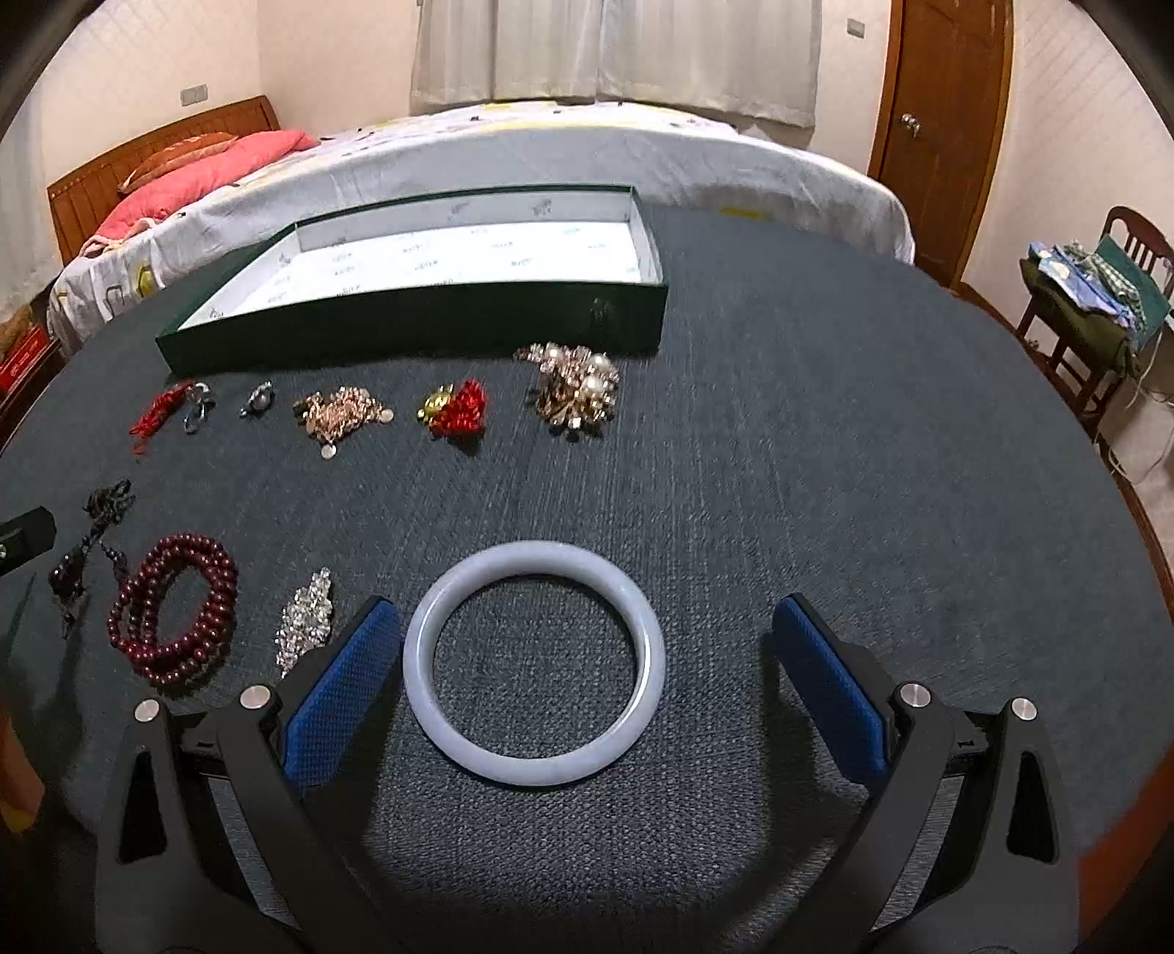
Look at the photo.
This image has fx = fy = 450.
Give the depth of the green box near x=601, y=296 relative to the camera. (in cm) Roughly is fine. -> That's 19 cm.
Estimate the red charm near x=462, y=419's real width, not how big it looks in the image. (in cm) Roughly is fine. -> My estimate is 2 cm.
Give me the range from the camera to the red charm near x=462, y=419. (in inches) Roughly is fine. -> About 6 in from the camera.
